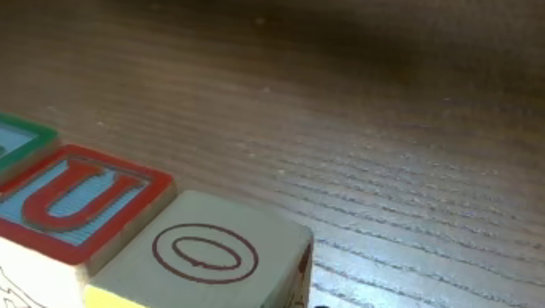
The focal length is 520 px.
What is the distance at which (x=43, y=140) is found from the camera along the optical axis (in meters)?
0.119

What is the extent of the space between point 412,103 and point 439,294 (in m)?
0.066

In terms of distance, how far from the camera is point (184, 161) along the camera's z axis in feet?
0.707

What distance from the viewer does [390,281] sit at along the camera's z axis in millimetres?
181

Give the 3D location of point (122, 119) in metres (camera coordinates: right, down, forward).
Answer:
(-0.065, -0.015, 0.228)

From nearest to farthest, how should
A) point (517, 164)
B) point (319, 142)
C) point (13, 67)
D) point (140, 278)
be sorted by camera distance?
point (140, 278)
point (517, 164)
point (319, 142)
point (13, 67)

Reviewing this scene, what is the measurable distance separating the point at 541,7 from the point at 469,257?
0.083 meters

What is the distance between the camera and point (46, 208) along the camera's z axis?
3.98 inches

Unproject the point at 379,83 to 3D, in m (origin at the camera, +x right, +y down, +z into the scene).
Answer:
(0.037, -0.025, 0.179)

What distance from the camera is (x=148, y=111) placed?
8.74 inches

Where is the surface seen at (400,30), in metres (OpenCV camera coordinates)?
(0.044, -0.042, 0.175)

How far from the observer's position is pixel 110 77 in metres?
0.230

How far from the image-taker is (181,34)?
0.213m

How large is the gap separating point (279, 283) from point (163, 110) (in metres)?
0.144

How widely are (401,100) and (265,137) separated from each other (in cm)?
5.4

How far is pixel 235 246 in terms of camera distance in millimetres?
96

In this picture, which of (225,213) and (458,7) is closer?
(225,213)

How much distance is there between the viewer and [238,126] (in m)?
0.204

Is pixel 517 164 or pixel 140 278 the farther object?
pixel 517 164

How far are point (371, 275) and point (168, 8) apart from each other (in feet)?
0.439

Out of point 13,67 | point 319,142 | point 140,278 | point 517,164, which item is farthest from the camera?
point 13,67

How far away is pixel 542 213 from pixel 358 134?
65 millimetres

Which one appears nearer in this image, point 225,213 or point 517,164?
point 225,213
